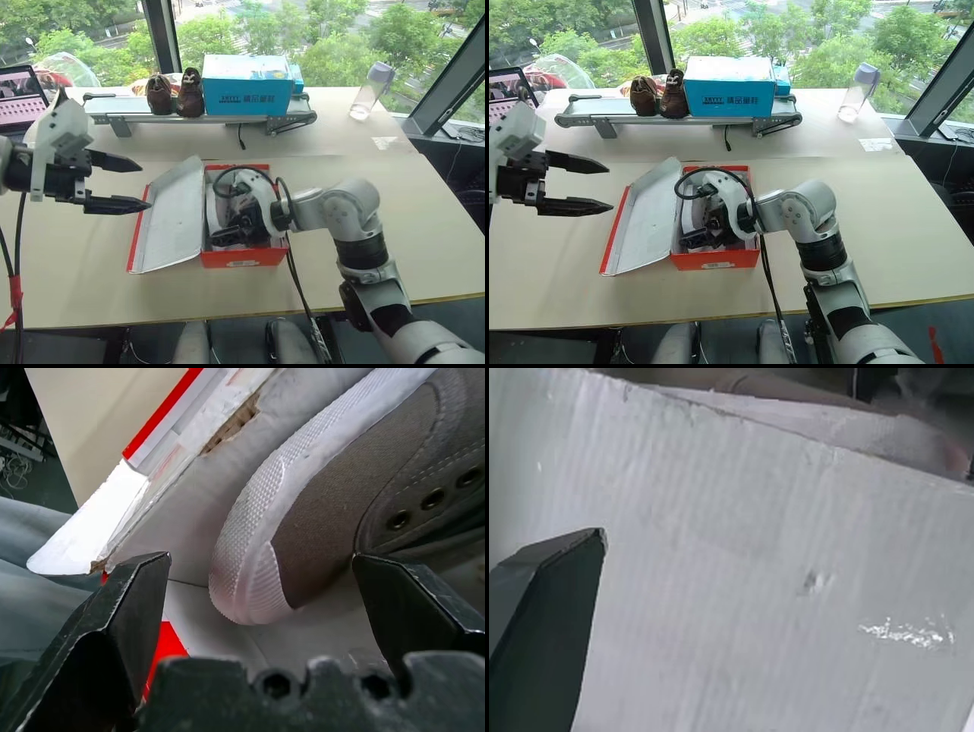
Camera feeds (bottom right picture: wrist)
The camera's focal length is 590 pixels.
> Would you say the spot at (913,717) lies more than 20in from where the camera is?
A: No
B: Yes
A
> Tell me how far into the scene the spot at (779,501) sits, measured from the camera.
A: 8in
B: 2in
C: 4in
A
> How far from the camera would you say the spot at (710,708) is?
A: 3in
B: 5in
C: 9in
C
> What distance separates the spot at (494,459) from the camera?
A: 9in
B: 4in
A
